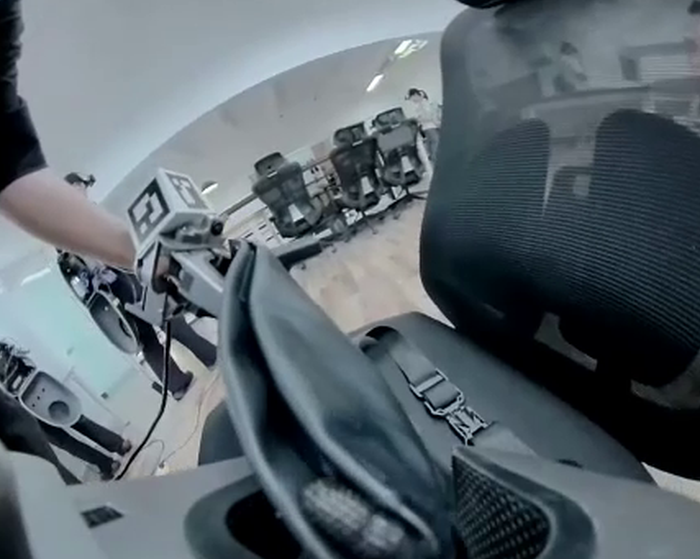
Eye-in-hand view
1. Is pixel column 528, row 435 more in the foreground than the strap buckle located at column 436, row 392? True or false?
True.
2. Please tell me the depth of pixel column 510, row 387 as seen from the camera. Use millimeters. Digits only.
246
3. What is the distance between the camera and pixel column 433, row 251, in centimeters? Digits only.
38.7
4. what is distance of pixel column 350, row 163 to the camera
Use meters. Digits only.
2.298
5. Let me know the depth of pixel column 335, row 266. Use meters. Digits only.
2.329
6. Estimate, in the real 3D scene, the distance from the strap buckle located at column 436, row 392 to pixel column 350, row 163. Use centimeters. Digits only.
237.9
